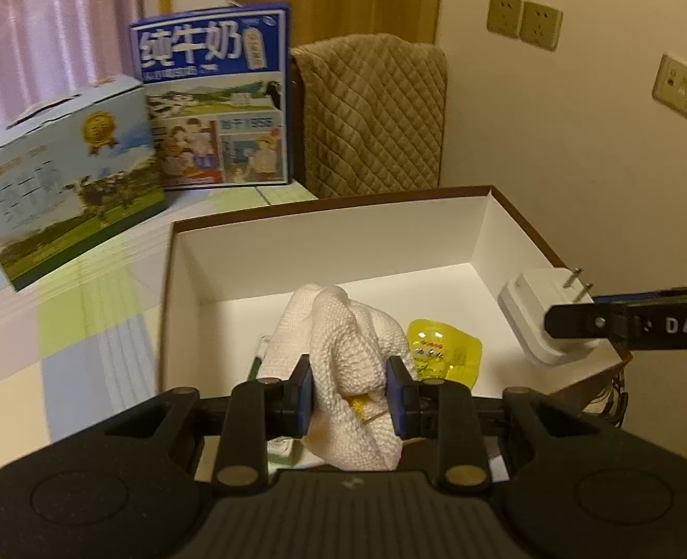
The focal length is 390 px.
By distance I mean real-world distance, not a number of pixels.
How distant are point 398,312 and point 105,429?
0.374 meters

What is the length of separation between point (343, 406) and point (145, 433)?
0.073m

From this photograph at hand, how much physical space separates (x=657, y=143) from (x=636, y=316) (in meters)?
0.627

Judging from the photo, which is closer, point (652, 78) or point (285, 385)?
point (285, 385)

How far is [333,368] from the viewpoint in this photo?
14.0cm

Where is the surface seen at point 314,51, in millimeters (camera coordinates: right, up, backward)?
(-52, 392, -590)

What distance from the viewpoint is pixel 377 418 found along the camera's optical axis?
0.139m

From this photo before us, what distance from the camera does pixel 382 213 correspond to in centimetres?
39.3

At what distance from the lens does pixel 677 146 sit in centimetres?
46.2

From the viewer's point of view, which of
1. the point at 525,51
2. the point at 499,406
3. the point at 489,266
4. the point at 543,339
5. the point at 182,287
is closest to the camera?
the point at 499,406

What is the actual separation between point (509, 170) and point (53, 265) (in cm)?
89.7

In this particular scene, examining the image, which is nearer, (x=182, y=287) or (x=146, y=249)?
(x=182, y=287)

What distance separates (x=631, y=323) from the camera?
129mm

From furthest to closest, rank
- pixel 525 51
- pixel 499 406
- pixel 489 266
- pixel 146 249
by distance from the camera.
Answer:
pixel 525 51
pixel 146 249
pixel 489 266
pixel 499 406

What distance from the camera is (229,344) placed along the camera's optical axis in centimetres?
38.4

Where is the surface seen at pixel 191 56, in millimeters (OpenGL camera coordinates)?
(-207, 298, -436)

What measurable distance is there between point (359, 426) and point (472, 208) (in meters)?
0.343

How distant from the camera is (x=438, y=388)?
103mm

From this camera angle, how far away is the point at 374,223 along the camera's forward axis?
0.401m

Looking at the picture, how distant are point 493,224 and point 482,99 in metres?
0.512

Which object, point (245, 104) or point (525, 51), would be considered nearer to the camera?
point (245, 104)

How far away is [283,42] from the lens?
0.441 metres

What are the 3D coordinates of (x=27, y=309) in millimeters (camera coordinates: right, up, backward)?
(-419, -43, -390)
